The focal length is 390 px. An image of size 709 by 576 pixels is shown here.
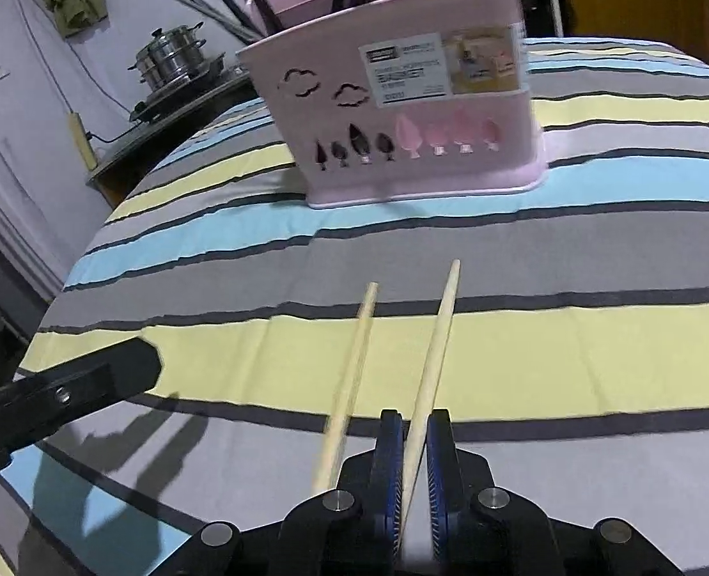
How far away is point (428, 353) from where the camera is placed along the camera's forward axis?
14.1 centimetres

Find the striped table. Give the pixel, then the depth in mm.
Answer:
(669, 342), 103 mm

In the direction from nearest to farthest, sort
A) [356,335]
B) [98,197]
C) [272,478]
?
1. [272,478]
2. [356,335]
3. [98,197]

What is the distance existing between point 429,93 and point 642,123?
152 mm

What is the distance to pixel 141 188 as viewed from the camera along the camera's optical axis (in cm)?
45.7

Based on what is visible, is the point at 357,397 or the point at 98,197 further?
the point at 98,197

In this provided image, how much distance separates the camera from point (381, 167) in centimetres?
21.0

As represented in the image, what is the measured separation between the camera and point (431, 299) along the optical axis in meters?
0.157

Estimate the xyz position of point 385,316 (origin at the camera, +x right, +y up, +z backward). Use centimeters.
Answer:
(1.3, -1.1, -16.1)

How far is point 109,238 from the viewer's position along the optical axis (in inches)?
15.16

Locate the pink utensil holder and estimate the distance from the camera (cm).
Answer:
(413, 107), 17.6 cm

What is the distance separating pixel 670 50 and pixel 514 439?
530 mm

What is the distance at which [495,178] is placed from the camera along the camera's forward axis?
0.189 m

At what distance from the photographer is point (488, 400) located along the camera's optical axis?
12.0 cm

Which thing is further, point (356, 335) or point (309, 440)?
point (356, 335)

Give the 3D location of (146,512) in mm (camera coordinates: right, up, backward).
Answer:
(-97, -95, -137)

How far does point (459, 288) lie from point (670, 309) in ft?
0.281

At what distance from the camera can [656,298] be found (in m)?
0.115

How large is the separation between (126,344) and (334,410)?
7.9 cm
